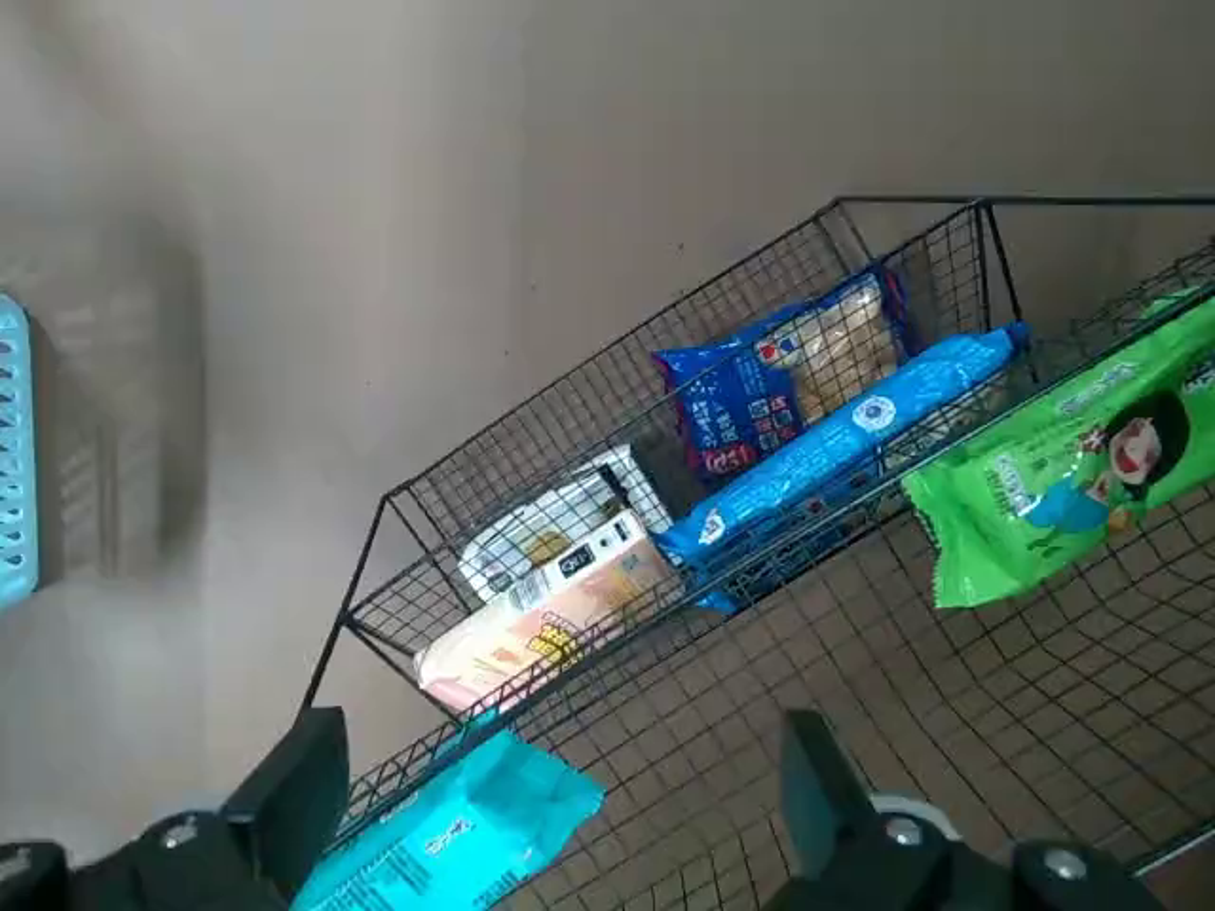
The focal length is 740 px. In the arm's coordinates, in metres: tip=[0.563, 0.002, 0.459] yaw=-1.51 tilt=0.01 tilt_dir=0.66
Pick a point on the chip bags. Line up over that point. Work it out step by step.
Chip bags: pixel (771, 390)
Where the gripper would land: (604, 476)
Error right in the image ~ 0.124 m
Error up in the image ~ 0.064 m
Image right, in the arm's axes = (cos(yaw), sin(yaw)) = (cos(-1.51), sin(-1.51)) = (0.061, -0.998)
Image up, in the arm's axes = (-sin(yaw), cos(yaw)) = (0.998, 0.061)
Move = error right * image right + error up * image up = 0.124 * (0.061, -0.998) + 0.064 * (0.998, 0.061) = (0.071, -0.120) m
Target = tip + move = (0.563, 0.002) + (0.071, -0.120) = (0.634, -0.118) m
Length of the move = sqrt(0.071**2 + (-0.120)**2) = 0.139 m
Lined up to begin with (within 0.02 m)? 0.139 >= 0.02, so no
